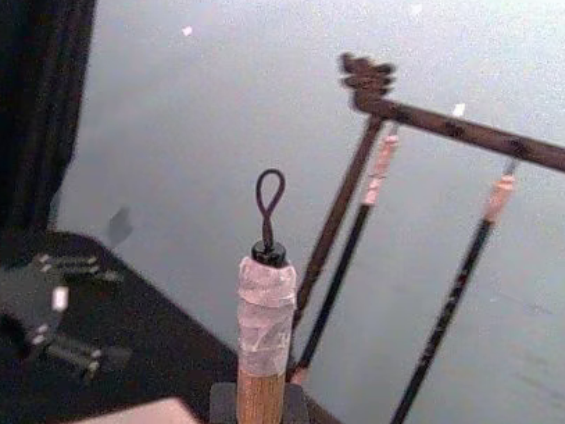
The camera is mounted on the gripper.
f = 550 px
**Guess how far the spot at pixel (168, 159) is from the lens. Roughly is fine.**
32 inches

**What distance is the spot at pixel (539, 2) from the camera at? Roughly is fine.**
19 inches

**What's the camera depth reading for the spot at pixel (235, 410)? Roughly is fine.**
6 inches

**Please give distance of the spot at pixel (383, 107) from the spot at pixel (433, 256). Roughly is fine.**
8 inches

